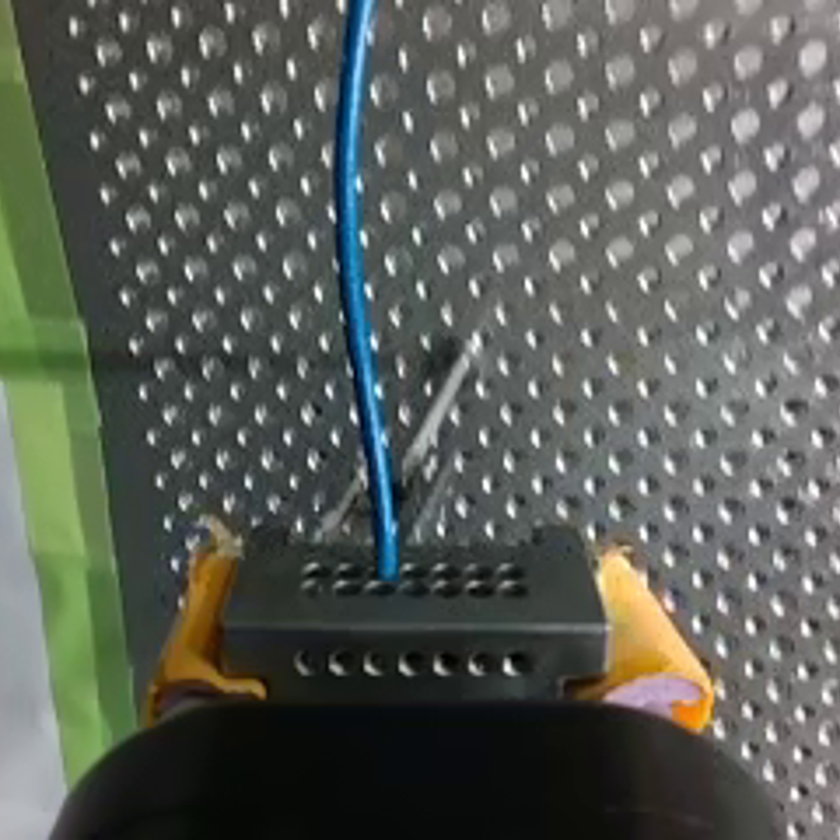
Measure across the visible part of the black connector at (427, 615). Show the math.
True size ≈ 4.1 cm
Opposite edges: (224, 621), (599, 611)
Size in pixels = √((599 - 224)² + (621 - 611)²) = 375 px
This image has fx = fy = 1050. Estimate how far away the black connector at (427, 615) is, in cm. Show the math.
Depth = focal length × true size / size in pixels = 1050 × 4.1 / 375 = 11.5 cm
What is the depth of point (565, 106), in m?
0.353
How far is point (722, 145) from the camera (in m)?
0.348
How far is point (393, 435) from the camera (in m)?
0.413
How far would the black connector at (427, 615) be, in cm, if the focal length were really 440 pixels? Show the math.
Depth = focal length × true size / size in pixels = 440 × 4.1 / 375 = 4.8 cm
